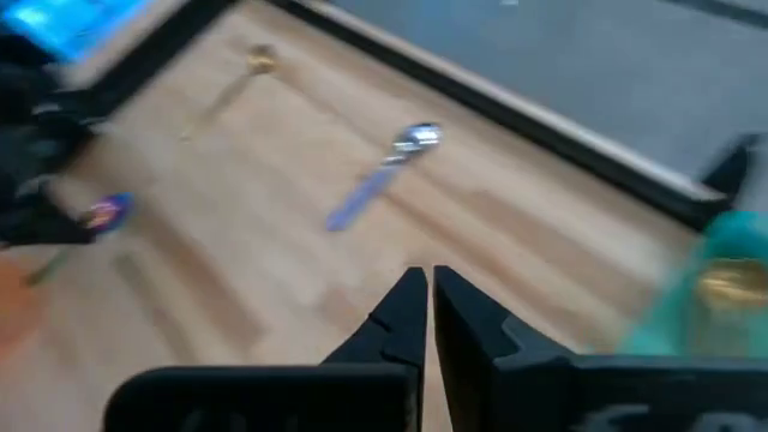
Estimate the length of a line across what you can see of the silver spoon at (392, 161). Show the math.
Actual size ≈ 16.4 cm
Edge pixels: (326, 222), (434, 124)
Apparent size = √((434 − 326)² + (222 − 124)²) = 146 px
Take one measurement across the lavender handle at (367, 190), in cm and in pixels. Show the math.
Actual size ≈ 9.9 cm
Edge pixels: (329, 229), (393, 165)
Apparent size = √((393 − 329)² + (229 − 165)²) = 91 px
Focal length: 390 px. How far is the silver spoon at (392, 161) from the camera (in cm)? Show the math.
Depth = focal length × actual size ÷ apparent size = 390 × 16.4 ÷ 146 = 43.8 cm
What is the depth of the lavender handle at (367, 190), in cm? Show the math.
Depth = focal length × actual size ÷ apparent size = 390 × 9.9 ÷ 91 = 42.4 cm
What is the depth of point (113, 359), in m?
0.423
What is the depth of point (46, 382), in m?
0.432
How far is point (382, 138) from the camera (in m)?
0.456
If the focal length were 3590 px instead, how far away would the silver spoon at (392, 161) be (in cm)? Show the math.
Depth = focal length × actual size ÷ apparent size = 3590 × 16.4 ÷ 146 = 403.3 cm
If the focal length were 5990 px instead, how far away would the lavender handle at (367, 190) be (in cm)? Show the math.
Depth = focal length × actual size ÷ apparent size = 5990 × 9.9 ÷ 91 = 651.7 cm
